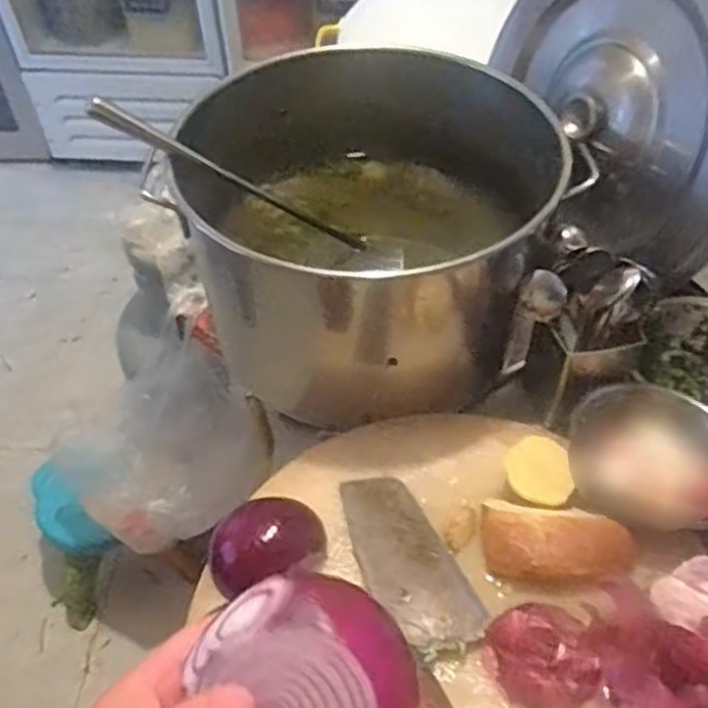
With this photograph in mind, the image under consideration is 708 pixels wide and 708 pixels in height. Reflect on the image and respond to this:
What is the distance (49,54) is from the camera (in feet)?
7.101

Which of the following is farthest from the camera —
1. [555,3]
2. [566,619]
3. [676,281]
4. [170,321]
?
[170,321]

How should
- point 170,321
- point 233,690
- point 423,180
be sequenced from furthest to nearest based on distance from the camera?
point 170,321 > point 423,180 > point 233,690

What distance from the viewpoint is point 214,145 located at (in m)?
0.718

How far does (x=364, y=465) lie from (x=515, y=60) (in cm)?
44.6

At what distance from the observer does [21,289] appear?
204.8 cm

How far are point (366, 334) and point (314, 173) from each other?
0.246 meters

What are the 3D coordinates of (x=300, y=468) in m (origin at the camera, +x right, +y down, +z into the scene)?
(-0.046, 0.098, 0.632)

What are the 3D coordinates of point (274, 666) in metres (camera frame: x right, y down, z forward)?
(-0.030, 0.119, 0.282)

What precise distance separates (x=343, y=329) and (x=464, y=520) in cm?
19.3

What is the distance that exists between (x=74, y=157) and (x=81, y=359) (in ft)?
2.598

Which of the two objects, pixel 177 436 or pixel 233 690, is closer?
pixel 233 690

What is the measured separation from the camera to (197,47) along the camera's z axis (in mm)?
2078

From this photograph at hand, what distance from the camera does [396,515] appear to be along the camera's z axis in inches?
23.43

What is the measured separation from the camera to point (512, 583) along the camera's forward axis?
0.566 metres

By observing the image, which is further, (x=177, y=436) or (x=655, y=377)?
(x=177, y=436)

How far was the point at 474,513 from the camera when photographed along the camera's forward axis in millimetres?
595

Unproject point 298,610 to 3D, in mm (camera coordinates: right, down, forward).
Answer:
(-22, 99, 286)

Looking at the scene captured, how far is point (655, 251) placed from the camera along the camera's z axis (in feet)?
2.076

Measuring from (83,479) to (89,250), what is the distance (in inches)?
45.19

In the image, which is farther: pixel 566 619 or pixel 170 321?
pixel 170 321

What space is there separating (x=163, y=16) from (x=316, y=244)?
1.659 meters

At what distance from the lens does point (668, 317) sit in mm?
739
